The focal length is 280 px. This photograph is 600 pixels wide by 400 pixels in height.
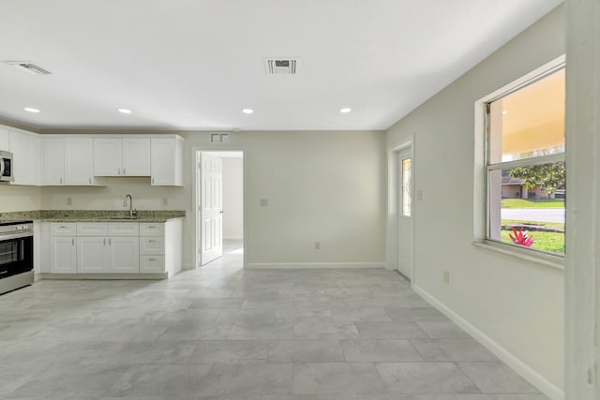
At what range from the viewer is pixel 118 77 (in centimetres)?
267

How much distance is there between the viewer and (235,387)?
189 cm

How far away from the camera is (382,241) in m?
4.86

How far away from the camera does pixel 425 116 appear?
3.40 metres

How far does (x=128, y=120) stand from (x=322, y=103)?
2.86 m

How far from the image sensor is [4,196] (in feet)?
13.4

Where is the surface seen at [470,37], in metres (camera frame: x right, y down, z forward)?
(1.24, -1.18, 2.06)

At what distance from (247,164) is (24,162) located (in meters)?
3.24

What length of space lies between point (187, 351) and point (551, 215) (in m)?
2.87

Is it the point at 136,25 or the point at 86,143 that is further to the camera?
the point at 86,143

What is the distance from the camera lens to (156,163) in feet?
14.9

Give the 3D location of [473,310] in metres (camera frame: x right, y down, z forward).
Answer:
(1.56, 0.99, 2.53)

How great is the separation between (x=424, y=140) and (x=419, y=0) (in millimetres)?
1966

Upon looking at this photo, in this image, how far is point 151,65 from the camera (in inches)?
96.1

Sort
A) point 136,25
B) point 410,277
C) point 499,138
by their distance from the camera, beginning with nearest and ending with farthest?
point 136,25
point 499,138
point 410,277

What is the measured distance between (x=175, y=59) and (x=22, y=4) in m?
0.91

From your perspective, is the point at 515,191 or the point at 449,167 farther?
the point at 449,167

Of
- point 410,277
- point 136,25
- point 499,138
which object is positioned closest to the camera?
point 136,25

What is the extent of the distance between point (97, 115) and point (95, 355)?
10.3 feet

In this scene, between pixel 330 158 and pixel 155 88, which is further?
pixel 330 158

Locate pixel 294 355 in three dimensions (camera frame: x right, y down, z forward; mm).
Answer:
(-41, 1232, 2238)

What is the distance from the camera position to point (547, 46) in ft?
5.93

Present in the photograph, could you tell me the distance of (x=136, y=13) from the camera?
70.9 inches
